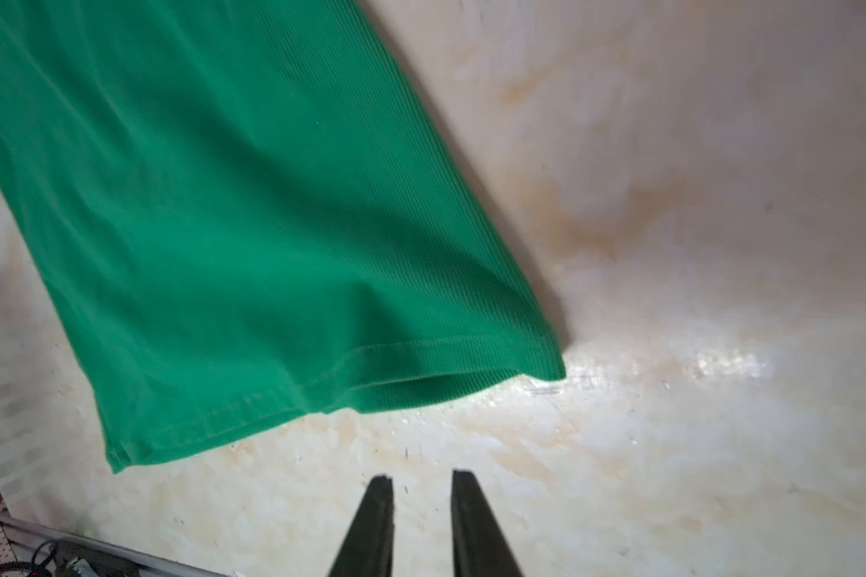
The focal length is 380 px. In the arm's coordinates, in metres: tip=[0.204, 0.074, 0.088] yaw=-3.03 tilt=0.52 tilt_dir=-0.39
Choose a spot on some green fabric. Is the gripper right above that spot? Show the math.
Green fabric: at (279, 270)
Going straight down, the gripper lands at: (498, 376)
Error right in the picture: about -0.107 m
Error up in the picture: about 0.036 m
Picture right, in the arm's axes = (cos(yaw), sin(yaw)) = (cos(-3.03), sin(-3.03)) = (-0.994, -0.111)
Picture up, in the arm's axes = (-sin(yaw), cos(yaw)) = (0.111, -0.994)
Move = error right * picture right + error up * picture up = -0.107 * (-0.994, -0.111) + 0.036 * (0.111, -0.994) = (0.110, -0.024) m
Target = tip + move = (0.204, 0.074) + (0.110, -0.024) = (0.314, 0.050) m
Length of the move = sqrt(0.110^2 + (-0.024)^2) = 0.113 m
Lined up (within 0.02 m)? 0.113 >= 0.02, so no
